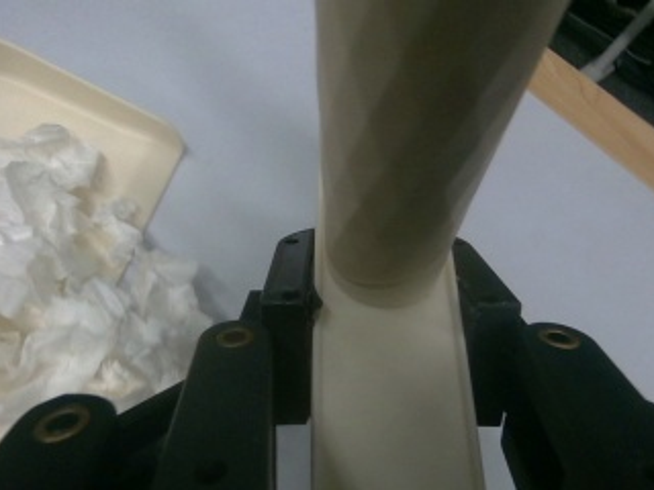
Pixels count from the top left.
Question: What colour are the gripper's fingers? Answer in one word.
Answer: Black

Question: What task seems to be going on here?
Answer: The gripper seems to be holding a tool to clear up crumpled tissues from a table.

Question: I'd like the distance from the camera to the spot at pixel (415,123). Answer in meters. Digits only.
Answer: 0.05

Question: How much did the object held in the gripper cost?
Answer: The photo can't show what it cost.

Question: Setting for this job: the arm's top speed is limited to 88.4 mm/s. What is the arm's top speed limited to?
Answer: 88.4 mm/s

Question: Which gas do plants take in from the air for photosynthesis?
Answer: Carbon dioxide

